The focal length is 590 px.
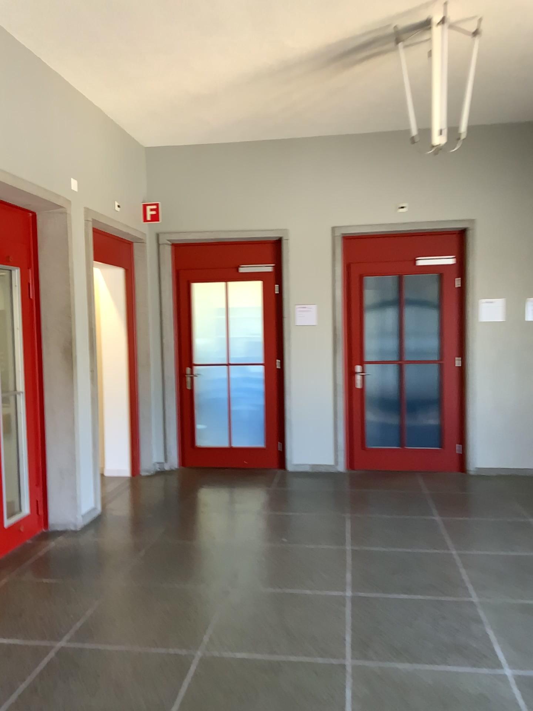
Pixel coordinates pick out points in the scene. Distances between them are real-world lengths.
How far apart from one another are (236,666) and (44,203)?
10.6 ft

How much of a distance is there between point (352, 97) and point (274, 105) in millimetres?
658

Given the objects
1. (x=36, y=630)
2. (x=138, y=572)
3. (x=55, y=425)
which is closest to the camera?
(x=36, y=630)

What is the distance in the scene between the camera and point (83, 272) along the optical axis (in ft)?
14.8

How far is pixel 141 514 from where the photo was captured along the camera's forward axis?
4.70m

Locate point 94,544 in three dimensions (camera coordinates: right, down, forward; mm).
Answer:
(-1179, 1355, 4078)

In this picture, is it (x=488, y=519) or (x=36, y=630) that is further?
(x=488, y=519)

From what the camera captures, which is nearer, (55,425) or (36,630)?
(36,630)

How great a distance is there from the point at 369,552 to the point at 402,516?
75cm

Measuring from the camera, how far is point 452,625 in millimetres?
2924

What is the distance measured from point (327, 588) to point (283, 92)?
3634mm

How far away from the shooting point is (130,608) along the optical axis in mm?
3150

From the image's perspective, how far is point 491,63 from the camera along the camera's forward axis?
421 cm

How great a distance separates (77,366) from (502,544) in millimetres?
3245

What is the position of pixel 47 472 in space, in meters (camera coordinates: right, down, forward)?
(-1.62, 0.92, 4.39)

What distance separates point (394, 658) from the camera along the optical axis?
265cm

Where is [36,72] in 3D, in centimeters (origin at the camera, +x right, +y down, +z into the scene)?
(-153, -183, 394)

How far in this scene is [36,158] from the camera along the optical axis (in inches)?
155

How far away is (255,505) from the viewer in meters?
4.84

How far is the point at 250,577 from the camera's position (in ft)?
11.5

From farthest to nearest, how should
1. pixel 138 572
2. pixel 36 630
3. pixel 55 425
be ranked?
pixel 55 425, pixel 138 572, pixel 36 630

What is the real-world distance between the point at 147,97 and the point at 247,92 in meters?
0.83
